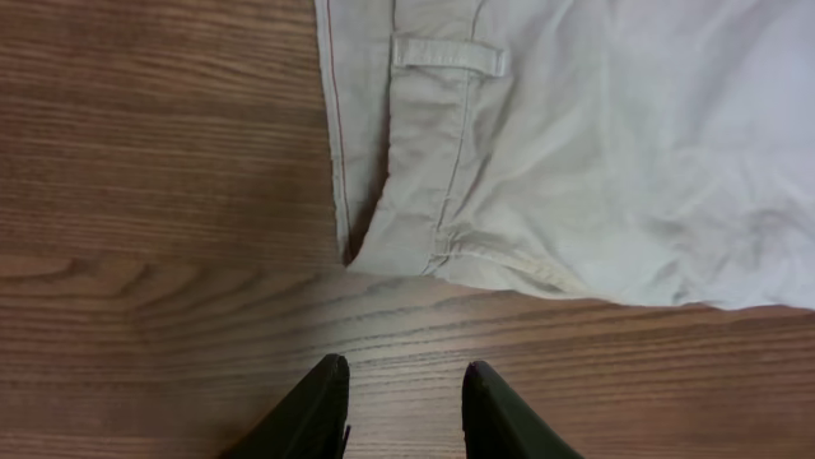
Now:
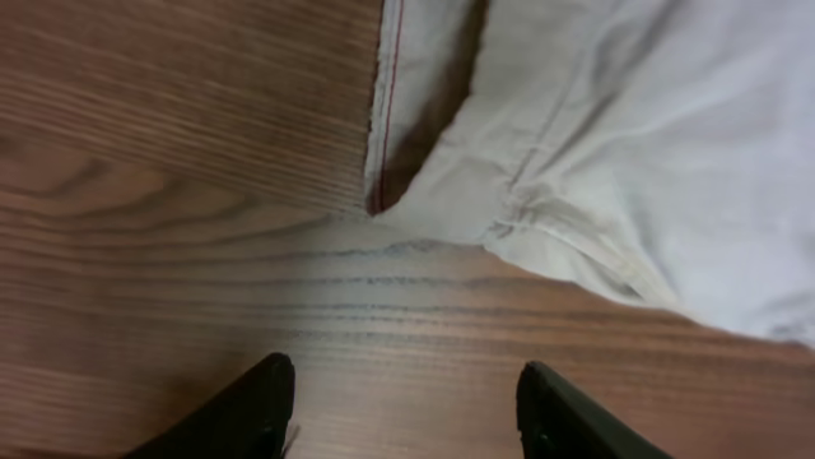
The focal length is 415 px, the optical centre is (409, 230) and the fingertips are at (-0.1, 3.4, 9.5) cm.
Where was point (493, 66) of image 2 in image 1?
[401, 155]
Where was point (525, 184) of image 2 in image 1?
[448, 224]
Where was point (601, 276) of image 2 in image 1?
[528, 280]
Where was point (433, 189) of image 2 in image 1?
[381, 240]
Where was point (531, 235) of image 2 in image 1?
[464, 259]
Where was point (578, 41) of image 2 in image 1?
[456, 126]
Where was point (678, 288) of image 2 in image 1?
[582, 278]
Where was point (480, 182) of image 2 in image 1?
[413, 229]
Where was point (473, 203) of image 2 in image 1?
[412, 244]
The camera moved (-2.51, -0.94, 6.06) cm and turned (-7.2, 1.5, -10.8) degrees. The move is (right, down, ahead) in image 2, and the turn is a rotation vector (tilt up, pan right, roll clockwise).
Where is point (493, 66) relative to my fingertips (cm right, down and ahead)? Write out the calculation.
In image 1: (401, 155)
Lens distortion: small
Corrected for the turn = (401, 155) rotated by (7.2, -1.5, 10.8) degrees = (409, 99)
Parallax in x = 409 - 493 = -84 px
Pixels from centre = 409 - 409 = 0 px
Depth = (focal length * move right - pixels from centre * move ahead) / parallax = (415 * (-2.51) - 0 * 6.06) / (-84) = (-1041.65 - 0) / (-84) = -1041.65 / (-84) = 12.4 cm
Right of the camera = (x - centre x) * depth / focal length = (493 - 409) * 12.4 / 415 = 2.5 cm
Down from the camera = (y - centre y) * depth / focal length = (66 - 230) * 12.4 / 415 = -4.9 cm
From the fingertips = (right, down, depth) - fingertips = (2.5, -4.9, 12.4) - (-0.1, 3.4, 9.5) = (2.6, -8.3, 2.9) cm
Would the fingertips close on that exact spot? no
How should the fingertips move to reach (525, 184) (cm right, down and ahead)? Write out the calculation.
In image 1: (448, 224)
Lens distortion: small
Corrected for the turn = (448, 224) rotated by (7.2, -1.5, 10.8) degrees = (443, 178)
Parallax in x = 443 - 525 = -82 px
Pixels from centre = 443 - 409 = 34 px
Depth = (focal length * move right - pixels from centre * move ahead) / parallax = (415 * (-2.51) - 34 * 6.06) / (-82) = (-1041.65 - 206.04) / (-82) = -1247.69 / (-82) = 15.2 cm
Right of the camera = (x - centre x) * depth / focal length = (525 - 409) * 15.2 / 415 = 4.2 cm
Down from the camera = (y - centre y) * depth / focal length = (184 - 230) * 15.2 / 415 = -1.7 cm
From the fingertips = (right, down, depth) - fingertips = (4.2, -1.7, 15.2) - (-0.1, 3.4, 9.5) = (4.3, -5.1, 5.7) cm
Would the fingertips close on that exact spot? no
